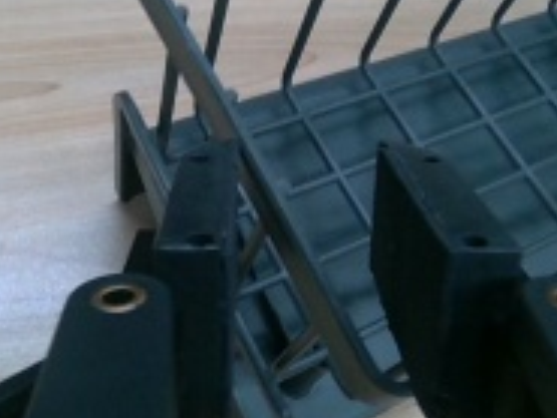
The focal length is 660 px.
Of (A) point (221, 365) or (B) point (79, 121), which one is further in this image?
(B) point (79, 121)

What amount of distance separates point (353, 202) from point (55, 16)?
0.430 feet

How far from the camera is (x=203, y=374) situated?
7.8 cm

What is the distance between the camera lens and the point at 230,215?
82 mm

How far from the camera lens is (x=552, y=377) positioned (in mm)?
63

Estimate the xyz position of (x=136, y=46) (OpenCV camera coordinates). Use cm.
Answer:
(-5.3, -6.0, 23.6)

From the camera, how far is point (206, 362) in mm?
78

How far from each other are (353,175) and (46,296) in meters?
0.098

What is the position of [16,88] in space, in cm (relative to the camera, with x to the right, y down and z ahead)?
(-9.0, -4.1, 21.6)

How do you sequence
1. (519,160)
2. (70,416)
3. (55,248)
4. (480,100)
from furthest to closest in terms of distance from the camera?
(480,100) → (519,160) → (55,248) → (70,416)

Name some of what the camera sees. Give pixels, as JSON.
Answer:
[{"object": "basket", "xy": [513, 100]}]

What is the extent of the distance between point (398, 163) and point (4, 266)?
5.40 inches

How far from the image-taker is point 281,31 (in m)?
0.257

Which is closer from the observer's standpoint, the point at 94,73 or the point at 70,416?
the point at 70,416

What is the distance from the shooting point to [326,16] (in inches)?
10.47

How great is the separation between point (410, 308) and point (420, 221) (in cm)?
1.2

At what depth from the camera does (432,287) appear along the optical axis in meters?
0.080

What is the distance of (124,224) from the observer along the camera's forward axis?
20.4 centimetres
